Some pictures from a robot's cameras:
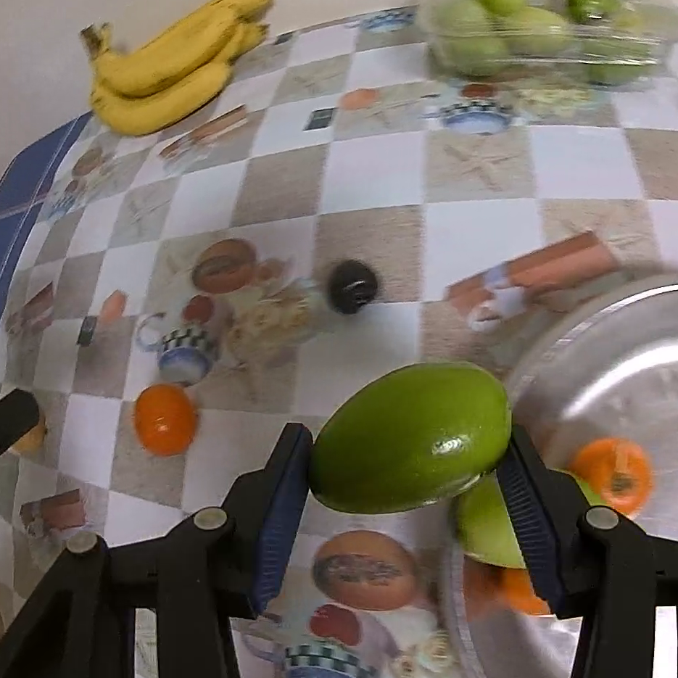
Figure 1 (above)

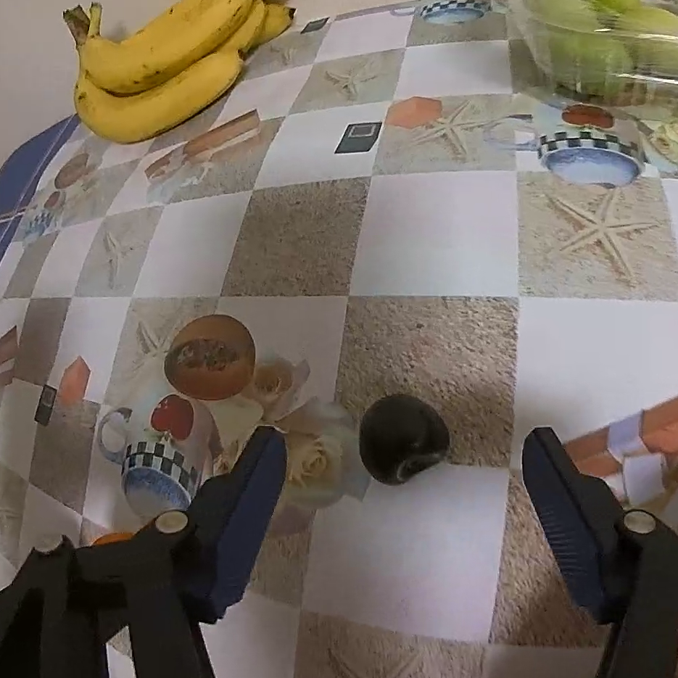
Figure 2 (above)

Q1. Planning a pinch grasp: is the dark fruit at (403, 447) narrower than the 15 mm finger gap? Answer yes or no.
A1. No.

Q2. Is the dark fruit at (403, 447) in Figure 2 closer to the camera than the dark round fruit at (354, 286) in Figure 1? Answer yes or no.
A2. Yes.

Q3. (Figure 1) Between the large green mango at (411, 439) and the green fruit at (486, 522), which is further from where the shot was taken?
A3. green fruit

